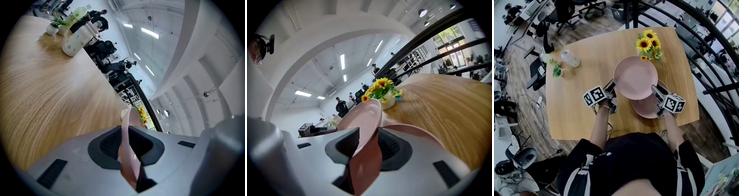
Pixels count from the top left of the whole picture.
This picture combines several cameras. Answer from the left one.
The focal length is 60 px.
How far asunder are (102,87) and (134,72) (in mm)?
5788

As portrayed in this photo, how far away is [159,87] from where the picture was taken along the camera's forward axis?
275.0 cm

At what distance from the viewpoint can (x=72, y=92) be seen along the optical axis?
5.71 inches

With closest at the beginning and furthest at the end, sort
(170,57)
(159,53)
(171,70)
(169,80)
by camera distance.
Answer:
(171,70) → (169,80) → (170,57) → (159,53)

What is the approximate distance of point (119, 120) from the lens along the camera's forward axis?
1.110ft

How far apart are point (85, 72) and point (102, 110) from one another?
204 mm

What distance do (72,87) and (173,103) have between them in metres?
5.764

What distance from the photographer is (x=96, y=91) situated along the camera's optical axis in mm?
265

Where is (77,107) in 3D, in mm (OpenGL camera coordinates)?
(-136, -28, -140)

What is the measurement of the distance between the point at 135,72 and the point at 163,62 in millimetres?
2842

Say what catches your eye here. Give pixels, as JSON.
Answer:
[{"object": "plate", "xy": [127, 147]}]

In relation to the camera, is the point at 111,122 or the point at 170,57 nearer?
the point at 111,122

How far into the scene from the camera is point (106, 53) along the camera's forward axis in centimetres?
129.9

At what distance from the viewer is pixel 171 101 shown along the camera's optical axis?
408.9 cm

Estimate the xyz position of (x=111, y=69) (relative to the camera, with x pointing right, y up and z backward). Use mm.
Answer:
(-395, 892, -1697)

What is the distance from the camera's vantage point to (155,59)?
139.21 inches

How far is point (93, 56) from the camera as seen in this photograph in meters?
1.265

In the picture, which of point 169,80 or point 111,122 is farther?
point 169,80
